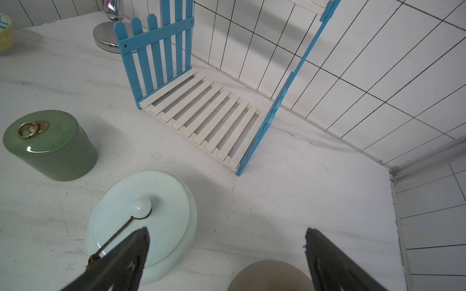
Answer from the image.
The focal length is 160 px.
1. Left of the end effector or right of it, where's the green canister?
left
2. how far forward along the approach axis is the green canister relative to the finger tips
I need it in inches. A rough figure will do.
around 6 in
